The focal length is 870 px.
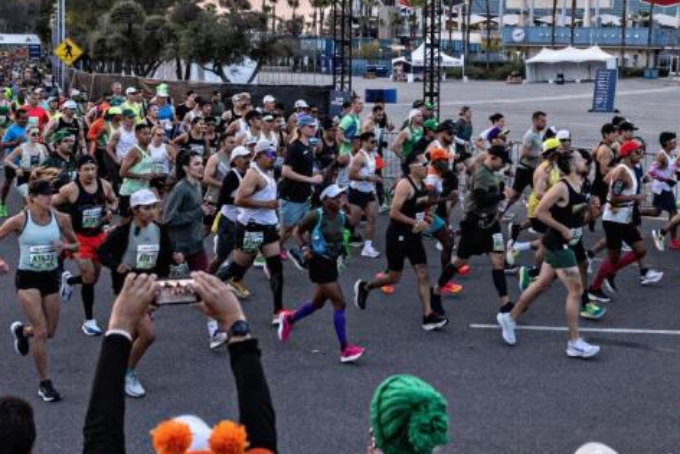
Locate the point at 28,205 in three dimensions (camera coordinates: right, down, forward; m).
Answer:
(-2.55, -0.20, 7.65)

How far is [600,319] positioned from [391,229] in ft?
8.05

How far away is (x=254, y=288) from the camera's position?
35.3ft

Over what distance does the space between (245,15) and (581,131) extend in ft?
52.5

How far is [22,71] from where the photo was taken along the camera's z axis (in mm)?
61223

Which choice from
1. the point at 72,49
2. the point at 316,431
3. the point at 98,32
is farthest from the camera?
the point at 98,32

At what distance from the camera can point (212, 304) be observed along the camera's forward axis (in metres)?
2.94

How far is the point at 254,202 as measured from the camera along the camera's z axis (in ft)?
30.3

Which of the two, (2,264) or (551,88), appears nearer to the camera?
(2,264)

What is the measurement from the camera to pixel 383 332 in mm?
8914

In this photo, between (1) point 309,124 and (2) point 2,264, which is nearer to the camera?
(2) point 2,264

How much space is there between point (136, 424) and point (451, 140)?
316 inches

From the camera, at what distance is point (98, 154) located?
1357cm

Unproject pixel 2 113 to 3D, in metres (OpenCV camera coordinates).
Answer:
(-7.27, -2.53, 20.03)

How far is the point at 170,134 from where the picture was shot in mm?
16806

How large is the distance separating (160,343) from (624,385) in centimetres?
433

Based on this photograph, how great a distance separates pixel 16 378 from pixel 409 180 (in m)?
3.87

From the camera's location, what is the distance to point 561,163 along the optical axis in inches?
326

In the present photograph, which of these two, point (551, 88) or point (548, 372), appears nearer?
point (548, 372)

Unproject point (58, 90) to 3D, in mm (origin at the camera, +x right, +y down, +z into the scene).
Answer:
(-10675, -5321, 34877)

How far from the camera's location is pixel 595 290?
9789 mm

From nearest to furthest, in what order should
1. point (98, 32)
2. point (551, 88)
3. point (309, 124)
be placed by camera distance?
point (309, 124) < point (98, 32) < point (551, 88)

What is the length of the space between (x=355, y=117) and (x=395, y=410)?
44.2ft
